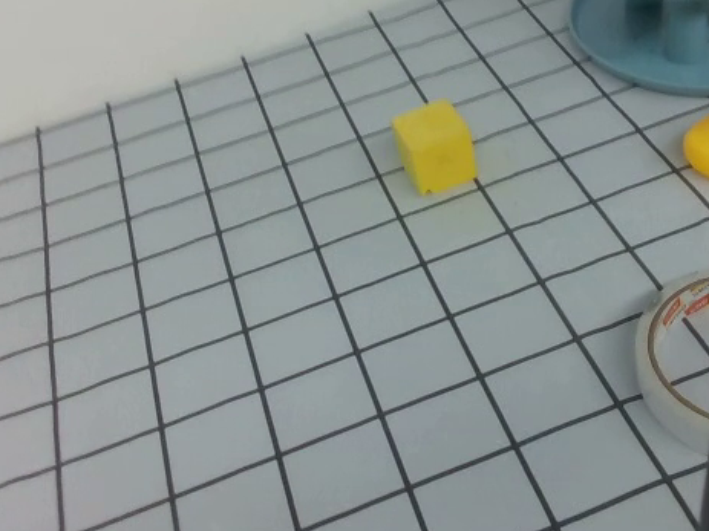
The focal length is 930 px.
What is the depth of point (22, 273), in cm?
52.4
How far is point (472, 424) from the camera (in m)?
0.402
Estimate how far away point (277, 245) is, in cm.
50.6
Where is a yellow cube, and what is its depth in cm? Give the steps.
Location: (434, 141)
Endpoints: (421, 108), (451, 187)
Apparent span = sqrt((451 - 421)^2 + (187 - 108)^2) = 85 px
Physical span ≈ 4.6 cm
Distance from the camera = focal length * physical span / apparent span = 930 * 4.6 / 85 = 50.3 cm
